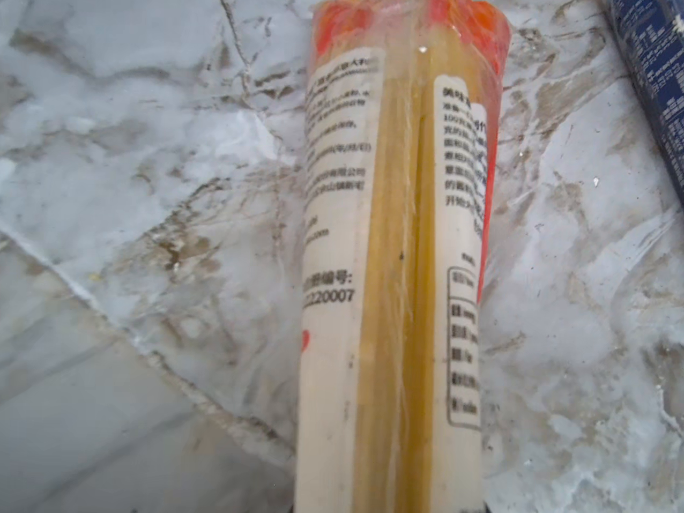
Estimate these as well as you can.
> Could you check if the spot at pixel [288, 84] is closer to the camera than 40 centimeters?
yes
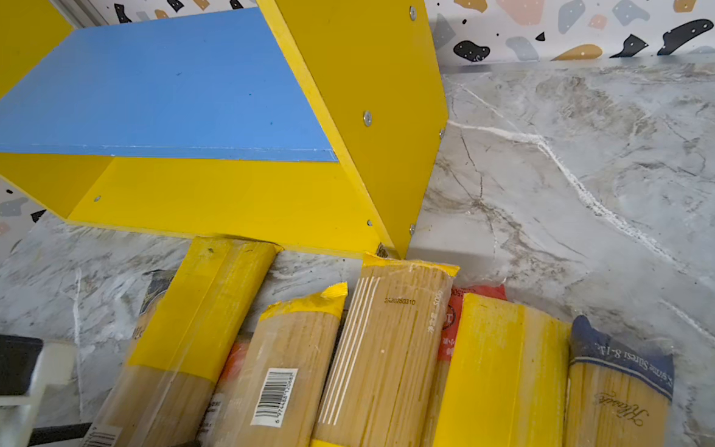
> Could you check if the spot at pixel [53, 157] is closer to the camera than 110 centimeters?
yes
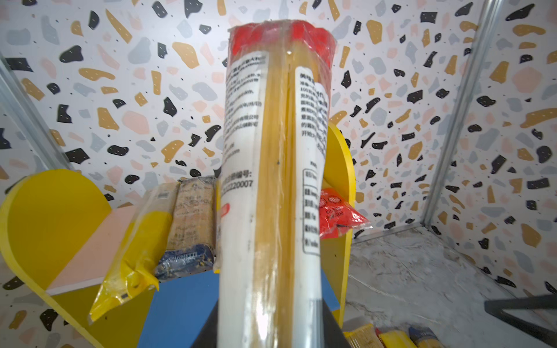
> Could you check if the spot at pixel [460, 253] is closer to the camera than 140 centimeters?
yes
